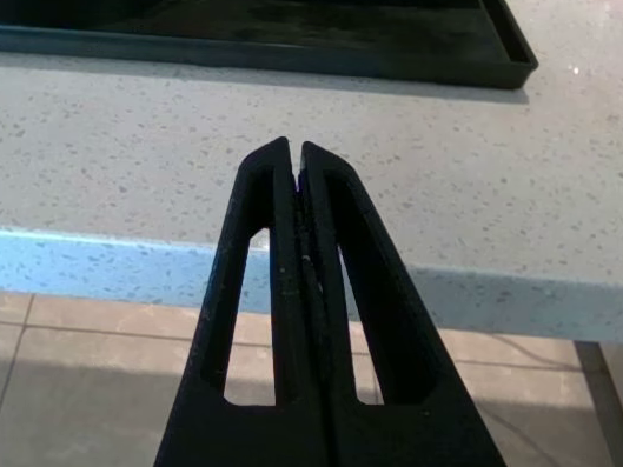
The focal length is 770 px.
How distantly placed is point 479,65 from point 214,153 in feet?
0.53

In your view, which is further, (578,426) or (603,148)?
(578,426)

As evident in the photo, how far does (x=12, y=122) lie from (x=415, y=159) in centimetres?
19.4

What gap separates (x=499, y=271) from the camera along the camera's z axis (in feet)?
1.10

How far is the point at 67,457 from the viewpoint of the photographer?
117.2cm

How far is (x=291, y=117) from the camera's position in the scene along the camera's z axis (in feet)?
1.29

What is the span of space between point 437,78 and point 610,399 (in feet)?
3.68

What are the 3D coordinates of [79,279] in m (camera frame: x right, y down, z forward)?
(-0.098, 0.019, 0.315)

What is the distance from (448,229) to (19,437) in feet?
3.40

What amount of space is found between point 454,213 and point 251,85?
0.420 feet

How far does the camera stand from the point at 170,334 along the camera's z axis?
4.401 feet

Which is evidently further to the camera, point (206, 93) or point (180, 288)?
point (206, 93)

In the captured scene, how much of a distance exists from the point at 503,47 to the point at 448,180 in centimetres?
13.1

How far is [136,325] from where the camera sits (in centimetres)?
134.3

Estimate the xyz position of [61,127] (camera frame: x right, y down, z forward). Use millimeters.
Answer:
(-119, -51, 353)

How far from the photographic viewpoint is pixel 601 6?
534mm

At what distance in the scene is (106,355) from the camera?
129.9cm

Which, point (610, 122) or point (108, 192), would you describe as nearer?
point (108, 192)

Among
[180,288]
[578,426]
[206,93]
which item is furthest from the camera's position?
[578,426]

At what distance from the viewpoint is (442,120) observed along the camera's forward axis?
412 millimetres

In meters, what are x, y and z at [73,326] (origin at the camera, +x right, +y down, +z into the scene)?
(-0.423, 0.162, 1.324)

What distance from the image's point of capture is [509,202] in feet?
1.21

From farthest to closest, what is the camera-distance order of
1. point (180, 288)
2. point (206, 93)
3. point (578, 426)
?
point (578, 426) → point (206, 93) → point (180, 288)
